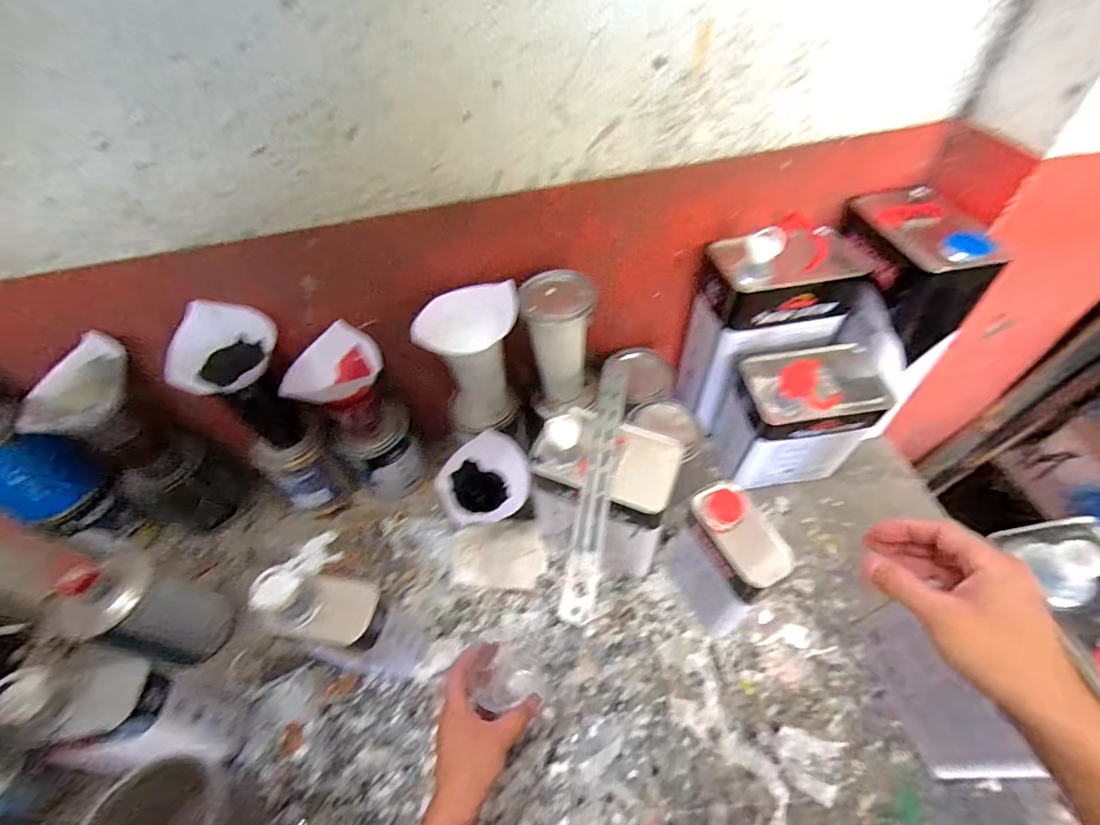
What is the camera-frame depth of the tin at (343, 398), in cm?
68.7
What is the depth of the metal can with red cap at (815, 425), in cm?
66.9
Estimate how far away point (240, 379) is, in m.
0.599
